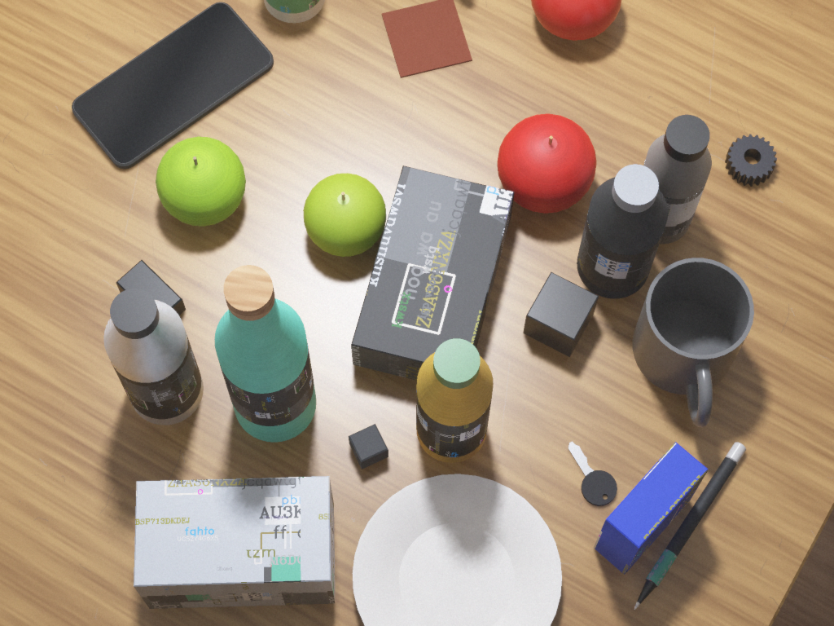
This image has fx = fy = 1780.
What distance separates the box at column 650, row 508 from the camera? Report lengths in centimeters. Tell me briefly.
Close to 118 cm.
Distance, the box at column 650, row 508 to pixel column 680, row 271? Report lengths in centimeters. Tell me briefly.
~18 cm
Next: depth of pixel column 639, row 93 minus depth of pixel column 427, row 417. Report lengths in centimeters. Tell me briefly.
Approximately 18 cm.
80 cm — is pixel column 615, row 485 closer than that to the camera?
No.
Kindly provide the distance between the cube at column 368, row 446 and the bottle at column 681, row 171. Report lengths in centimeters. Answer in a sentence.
That's roughly 29 cm.
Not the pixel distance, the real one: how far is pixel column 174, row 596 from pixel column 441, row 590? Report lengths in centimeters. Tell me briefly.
About 19 cm, straight-line.
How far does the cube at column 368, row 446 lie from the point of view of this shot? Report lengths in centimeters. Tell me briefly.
Roughly 126 cm from the viewpoint.
